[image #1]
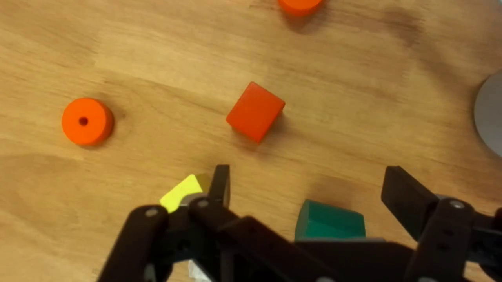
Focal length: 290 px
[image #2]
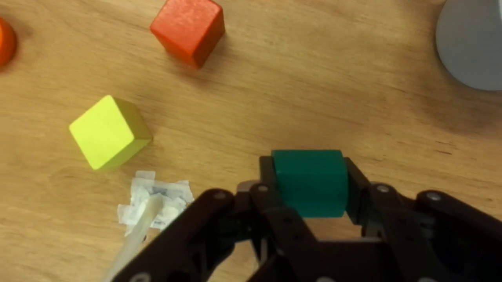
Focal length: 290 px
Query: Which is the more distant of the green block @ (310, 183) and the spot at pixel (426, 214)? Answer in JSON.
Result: {"answer": "green block @ (310, 183)"}
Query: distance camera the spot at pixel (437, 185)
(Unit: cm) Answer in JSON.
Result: {"answer_cm": 19.9}
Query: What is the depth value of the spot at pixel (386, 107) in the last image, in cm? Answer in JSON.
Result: {"answer_cm": 19.7}
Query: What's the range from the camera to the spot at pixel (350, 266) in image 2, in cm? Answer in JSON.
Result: {"answer_cm": 8.5}
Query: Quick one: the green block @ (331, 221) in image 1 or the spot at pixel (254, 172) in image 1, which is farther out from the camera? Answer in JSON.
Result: {"answer": "spot at pixel (254, 172) in image 1"}
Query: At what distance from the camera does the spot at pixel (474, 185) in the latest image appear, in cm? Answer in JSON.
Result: {"answer_cm": 20.0}
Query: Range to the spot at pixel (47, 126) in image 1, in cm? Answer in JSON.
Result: {"answer_cm": 23.0}
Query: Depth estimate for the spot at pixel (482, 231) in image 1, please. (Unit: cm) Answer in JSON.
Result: {"answer_cm": 11.0}
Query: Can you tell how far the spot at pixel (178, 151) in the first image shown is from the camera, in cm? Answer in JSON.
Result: {"answer_cm": 22.4}
